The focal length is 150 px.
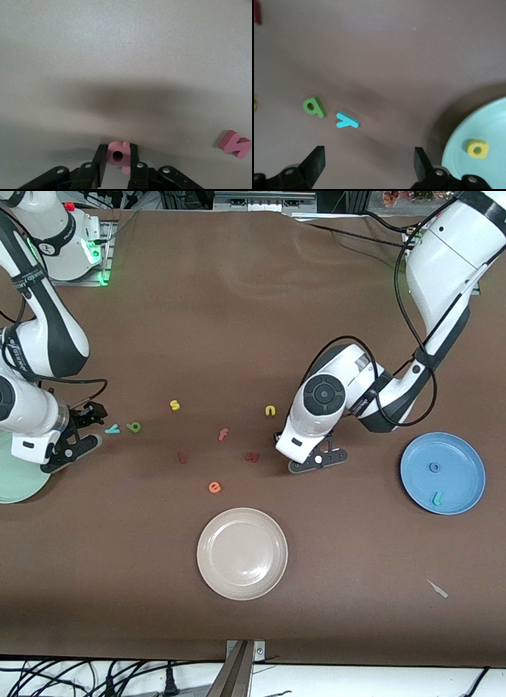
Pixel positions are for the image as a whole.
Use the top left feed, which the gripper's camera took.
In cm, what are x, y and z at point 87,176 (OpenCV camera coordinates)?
(-2.7, 5.4, 10.2)

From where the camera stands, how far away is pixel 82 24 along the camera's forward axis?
0.426 feet

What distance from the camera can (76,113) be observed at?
0.15 metres

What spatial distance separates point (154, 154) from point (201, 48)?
4.39 inches

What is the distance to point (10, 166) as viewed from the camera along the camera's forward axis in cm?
16.0

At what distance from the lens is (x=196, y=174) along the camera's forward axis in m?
0.16

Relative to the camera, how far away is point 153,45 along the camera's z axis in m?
0.13

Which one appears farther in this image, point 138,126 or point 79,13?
point 138,126

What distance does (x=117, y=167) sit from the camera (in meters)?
0.16

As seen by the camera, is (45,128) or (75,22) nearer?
(75,22)

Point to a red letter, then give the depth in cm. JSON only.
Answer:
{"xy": [236, 143], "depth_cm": 14.8}

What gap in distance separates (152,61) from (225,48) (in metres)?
0.07

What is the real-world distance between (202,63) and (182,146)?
0.277 ft

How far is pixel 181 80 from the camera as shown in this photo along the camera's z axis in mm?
141

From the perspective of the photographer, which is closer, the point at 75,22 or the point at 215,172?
the point at 75,22

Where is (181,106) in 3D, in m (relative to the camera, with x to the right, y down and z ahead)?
(0.052, 0.009, 0.146)

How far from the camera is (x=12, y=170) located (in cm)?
16.1

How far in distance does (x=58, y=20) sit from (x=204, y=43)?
127mm
